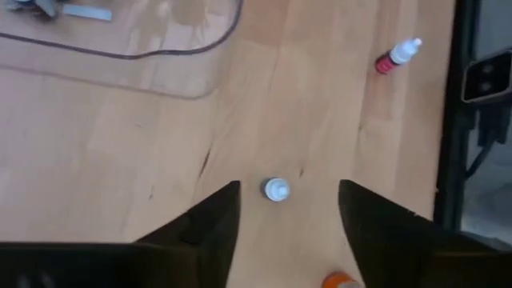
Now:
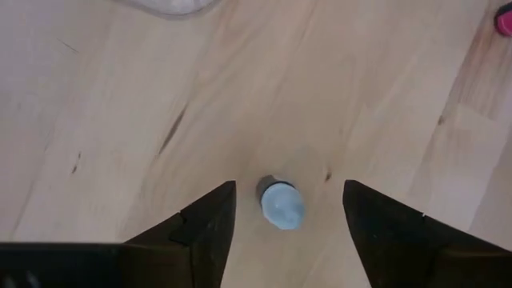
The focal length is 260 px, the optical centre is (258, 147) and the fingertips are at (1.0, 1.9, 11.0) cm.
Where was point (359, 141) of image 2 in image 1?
[315, 147]
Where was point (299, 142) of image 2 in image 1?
[280, 154]
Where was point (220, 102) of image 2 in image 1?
[229, 141]
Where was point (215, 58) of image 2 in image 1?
[221, 117]
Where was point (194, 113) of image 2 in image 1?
[215, 150]
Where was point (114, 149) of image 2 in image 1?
[172, 180]
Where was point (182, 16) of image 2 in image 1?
[199, 97]
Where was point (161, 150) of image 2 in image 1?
[200, 174]
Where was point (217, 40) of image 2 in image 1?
[220, 107]
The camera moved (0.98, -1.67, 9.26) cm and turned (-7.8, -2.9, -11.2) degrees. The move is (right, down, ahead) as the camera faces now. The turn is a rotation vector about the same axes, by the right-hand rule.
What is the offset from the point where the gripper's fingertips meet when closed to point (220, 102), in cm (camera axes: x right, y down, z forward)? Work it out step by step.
In image 1: (229, 141)
Lens distortion: small
With the camera's turn undone = (229, 141) rotated by (7.8, 2.9, 11.2) degrees = (247, 101)
Shift in x = 247 - 220 = 27 px
Pixels from centre = 247 - 258 = -11 px
Depth = (focal length × move right - pixels from centre × move ahead) / shift = (260 × 0.98 - (-11) × 9.26) / 27 = (254.8 - (-101.86)) / 27 = 356.66 / 27 = 13.2 cm
Right of the camera = (x - centre x) × depth / focal length = (220 - 258) × 13.2 / 260 = -1.9 cm
Down from the camera = (y - centre y) × depth / focal length = (102 - 147) × 13.2 / 260 = -2.3 cm
Offset = (right, down, depth) - fingertips = (-1.9, -2.3, 13.2) - (1.0, 1.9, 11.0) = (-2.9, -4.2, 2.2) cm
Between the fingers? no
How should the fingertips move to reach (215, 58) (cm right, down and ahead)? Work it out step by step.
In image 1: (221, 117)
Lens distortion: small
With the camera's turn undone = (221, 117) rotated by (7.8, 2.9, 11.2) degrees = (244, 75)
Shift in x = 244 - 215 = 29 px
Pixels from centre = 244 - 258 = -14 px
Depth = (focal length × move right - pixels from centre × move ahead) / shift = (260 × 0.98 - (-14) × 9.26) / 29 = (254.8 - (-129.64)) / 29 = 384.44 / 29 = 13.3 cm
Right of the camera = (x - centre x) × depth / focal length = (215 - 258) × 13.3 / 260 = -2.2 cm
Down from the camera = (y - centre y) × depth / focal length = (58 - 147) × 13.3 / 260 = -4.6 cm
Offset = (right, down, depth) - fingertips = (-2.2, -4.6, 13.3) - (1.0, 1.9, 11.0) = (-3.2, -6.5, 2.3) cm
Between the fingers? no
